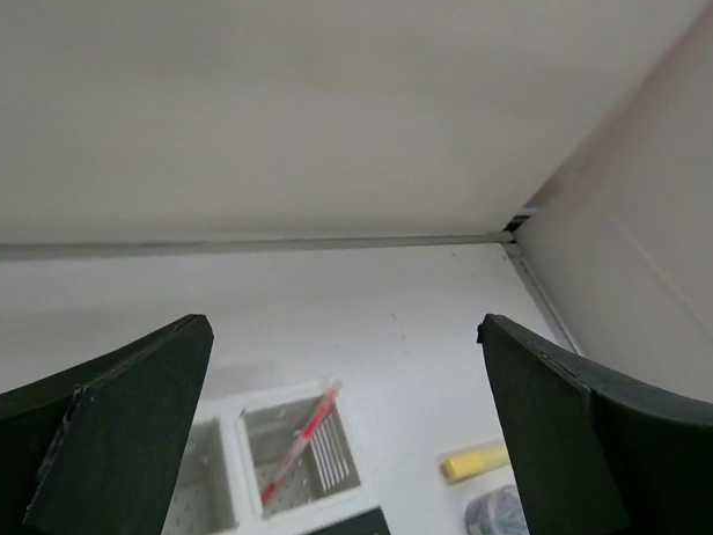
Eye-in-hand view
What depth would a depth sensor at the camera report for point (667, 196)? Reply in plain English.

Roughly 615 millimetres.

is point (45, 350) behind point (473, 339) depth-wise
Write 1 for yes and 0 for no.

0

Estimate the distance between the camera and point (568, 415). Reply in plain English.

Approximately 87 millimetres.

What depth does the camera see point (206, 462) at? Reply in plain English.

Around 373 millimetres.

